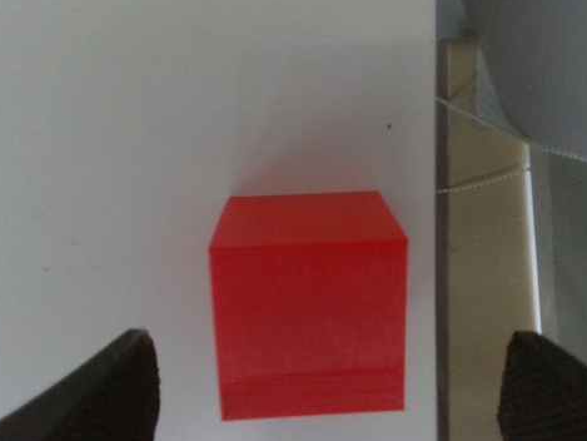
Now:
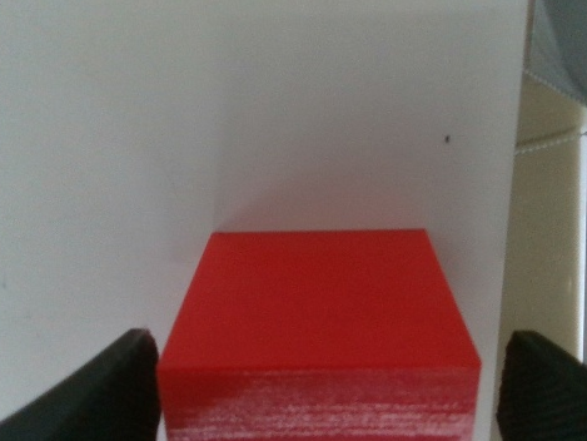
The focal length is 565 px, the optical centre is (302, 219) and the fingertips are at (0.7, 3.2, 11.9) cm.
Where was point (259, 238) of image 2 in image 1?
[262, 200]
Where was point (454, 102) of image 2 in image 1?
[392, 101]
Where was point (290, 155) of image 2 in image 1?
[282, 142]
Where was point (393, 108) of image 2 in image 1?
[351, 106]
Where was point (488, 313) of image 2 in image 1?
[424, 251]
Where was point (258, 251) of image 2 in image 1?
[263, 205]
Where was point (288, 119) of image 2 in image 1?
[280, 117]
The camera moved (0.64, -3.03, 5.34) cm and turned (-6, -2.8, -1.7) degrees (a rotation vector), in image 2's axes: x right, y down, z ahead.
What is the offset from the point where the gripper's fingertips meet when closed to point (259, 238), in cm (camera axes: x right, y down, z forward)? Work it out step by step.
In image 1: (262, 200)
Lens distortion: small
Corrected for the turn = (262, 200) rotated by (6, 2.8, 1.7) degrees = (291, 140)
Parallax in y = 140 - 238 = -98 px
Pixels from centre = 140 - 219 = -79 px
Depth = (focal length * move down - pixels from centre * move ahead) / parallax = (565 * (-3.03) - (-79) * 5.34) / (-98) = (-1711.95 - (-421.86)) / (-98) = -1290.09 / (-98) = 13.2 cm
Right of the camera = (x - centre x) * depth / focal length = (259 - 302) * 13.2 / 565 = -1.0 cm
Down from the camera = (y - centre y) * depth / focal length = (238 - 219) * 13.2 / 565 = 0.4 cm
From the fingertips = (right, down, depth) - fingertips = (-1.0, 0.4, 13.2) - (0.7, 3.2, 11.9) = (-1.7, -2.8, 1.3) cm
Would the fingertips close on that exact spot? no
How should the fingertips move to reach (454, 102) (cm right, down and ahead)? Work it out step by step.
In image 1: (392, 101)
Lens distortion: small
Corrected for the turn = (392, 101) rotated by (6, 2.8, 1.7) degrees = (428, 39)
Parallax in y = 39 - 102 = -63 px
Pixels from centre = 39 - 219 = -180 px
Depth = (focal length * move down - pixels from centre * move ahead) / parallax = (565 * (-3.03) - (-180) * 5.34) / (-63) = (-1711.95 - (-961.2)) / (-63) = -750.75 / (-63) = 11.9 cm
Right of the camera = (x - centre x) * depth / focal length = (454 - 302) * 11.9 / 565 = 3.2 cm
Down from the camera = (y - centre y) * depth / focal length = (102 - 219) * 11.9 / 565 = -2.5 cm
From the fingertips = (right, down, depth) - fingertips = (3.2, -2.5, 11.9) - (0.7, 3.2, 11.9) = (2.5, -5.7, 0.0) cm
Would the fingertips close on that exact spot? no
